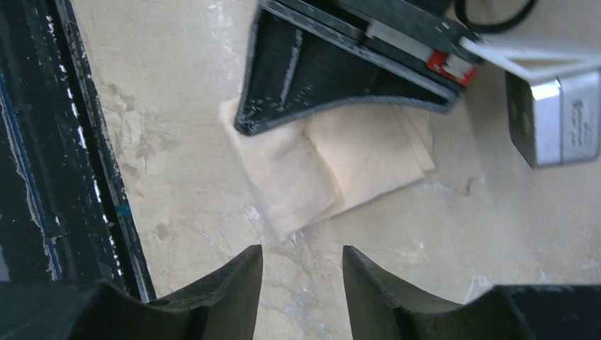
Order the spot at <45, 128> and the spot at <463, 248> by distance to the camera: which is closest? Answer: Should be the spot at <463, 248>.
does the underwear near <333, 171> sit further than 10 cm away from the lens Answer: Yes.
Of the two, the spot at <323, 178> and the spot at <49, 263>, which is closest to the camera? Answer: That would be the spot at <323, 178>.
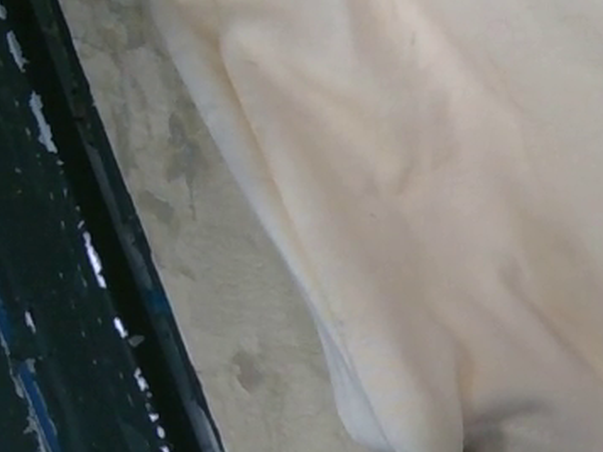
Order the spot at <352, 22> and the spot at <184, 107> by distance to the camera: which is closest? Answer: Should be the spot at <352, 22>.
does the spot at <367, 277> sit further than 30 cm away from the lens Answer: No.
Of the two, the spot at <517, 334> and the spot at <156, 34>, which is closest to the camera? Answer: That would be the spot at <517, 334>.
